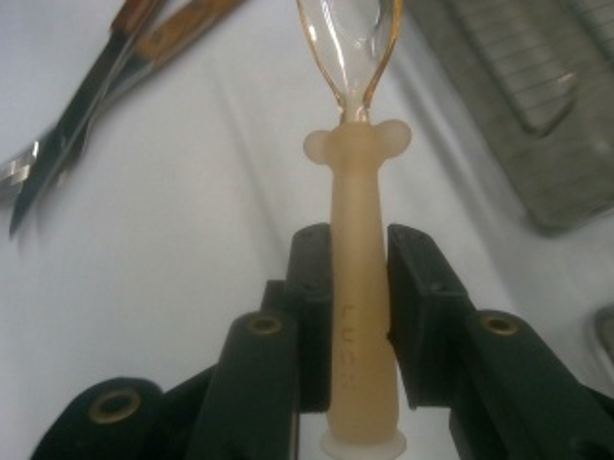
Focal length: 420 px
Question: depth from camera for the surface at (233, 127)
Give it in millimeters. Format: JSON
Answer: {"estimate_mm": 198}

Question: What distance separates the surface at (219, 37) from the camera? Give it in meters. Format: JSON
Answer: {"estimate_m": 0.215}

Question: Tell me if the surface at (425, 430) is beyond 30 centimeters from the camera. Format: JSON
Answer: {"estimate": false}

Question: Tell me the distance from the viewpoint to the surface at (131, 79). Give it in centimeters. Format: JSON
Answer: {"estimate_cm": 20.2}

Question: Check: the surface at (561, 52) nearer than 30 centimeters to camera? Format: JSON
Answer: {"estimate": true}

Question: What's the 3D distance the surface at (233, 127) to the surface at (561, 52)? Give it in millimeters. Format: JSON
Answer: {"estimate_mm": 135}

